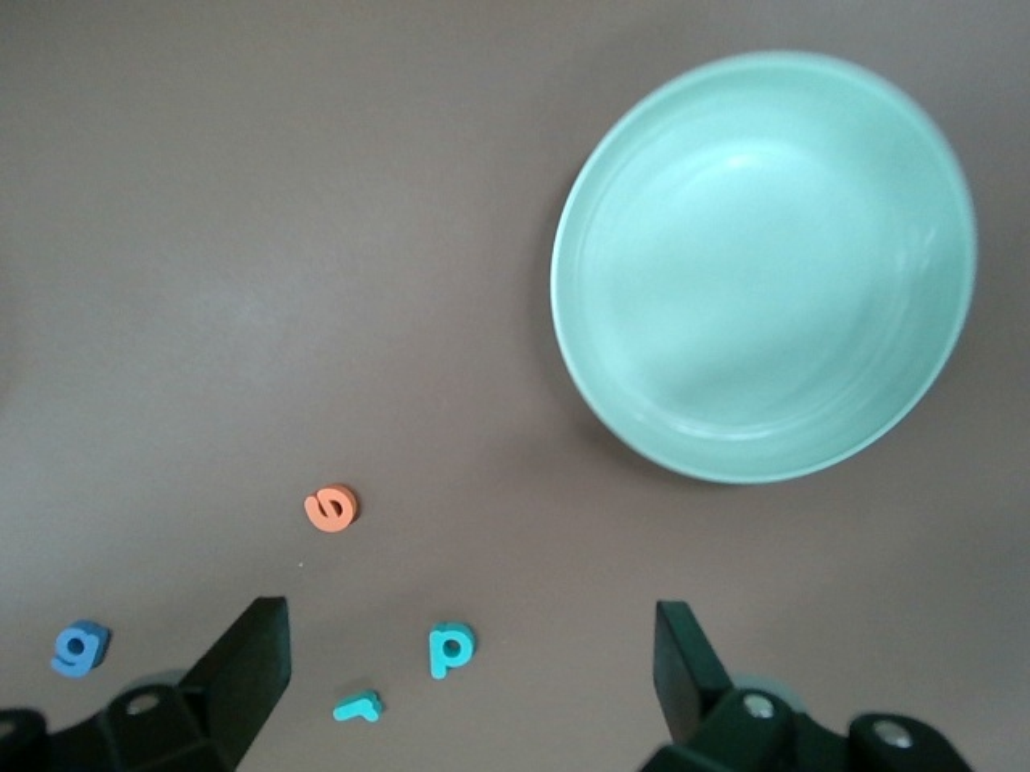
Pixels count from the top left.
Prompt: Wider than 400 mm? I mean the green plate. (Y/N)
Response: N.

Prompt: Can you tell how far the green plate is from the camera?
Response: Around 313 mm.

